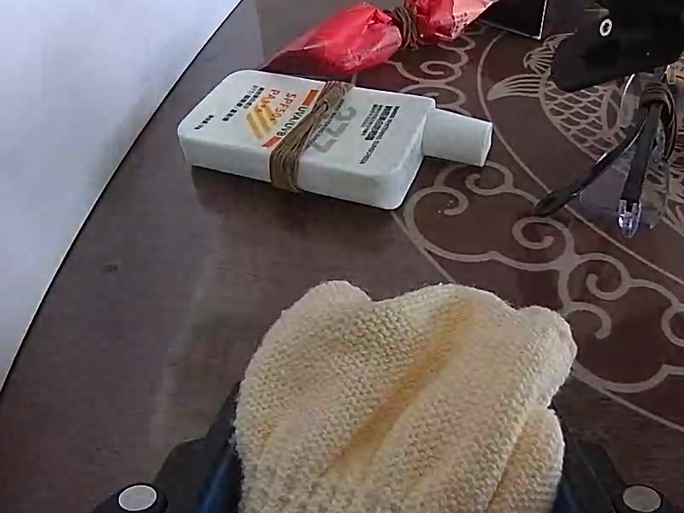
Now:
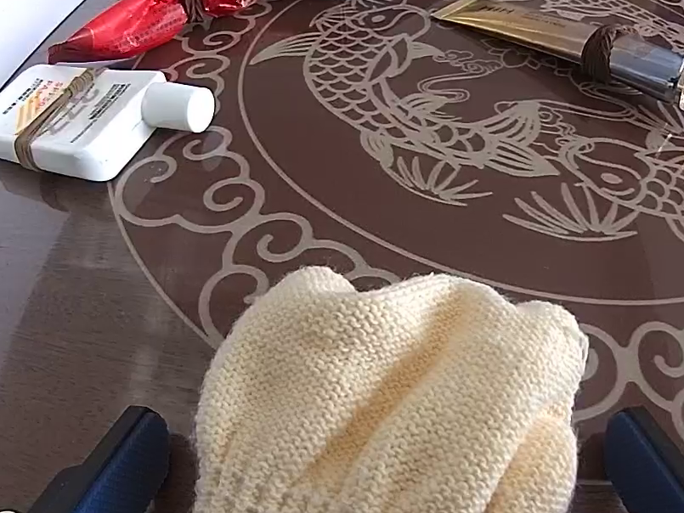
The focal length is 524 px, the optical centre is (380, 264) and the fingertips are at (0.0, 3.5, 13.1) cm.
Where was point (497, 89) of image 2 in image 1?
out of view
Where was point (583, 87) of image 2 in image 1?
out of view
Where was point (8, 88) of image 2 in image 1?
[216, 93]
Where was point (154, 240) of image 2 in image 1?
[477, 276]
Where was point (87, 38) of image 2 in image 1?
[320, 49]
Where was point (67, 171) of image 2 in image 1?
[350, 195]
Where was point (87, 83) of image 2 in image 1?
[336, 99]
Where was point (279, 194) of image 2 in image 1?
[584, 235]
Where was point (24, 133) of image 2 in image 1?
[282, 146]
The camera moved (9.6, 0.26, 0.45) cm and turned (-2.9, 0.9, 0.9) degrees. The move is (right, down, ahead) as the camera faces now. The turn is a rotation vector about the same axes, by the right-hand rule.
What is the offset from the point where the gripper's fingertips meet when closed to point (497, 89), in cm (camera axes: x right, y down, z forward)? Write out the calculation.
Match in image 1: out of view, so can't triangulate
Depth ≈ 19.1 cm
Right of the camera ≈ 4.5 cm
Down from the camera ≈ -6.8 cm
Offset = (right, down, depth) − fingertips = (4.5, -6.8, 19.1) − (0.0, 3.5, 13.1) = (4.5, -10.3, 6.0) cm
Is that point where the fingertips would close? no
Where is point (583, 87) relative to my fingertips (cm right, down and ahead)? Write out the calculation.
Match in image 1: out of view, so can't triangulate
Depth ≈ 19.3 cm
Right of the camera ≈ 8.2 cm
Down from the camera ≈ -7.2 cm
Offset = (right, down, depth) − fingertips = (8.2, -7.2, 19.3) − (0.0, 3.5, 13.1) = (8.2, -10.7, 6.2) cm
Is that point where the fingertips would close? no
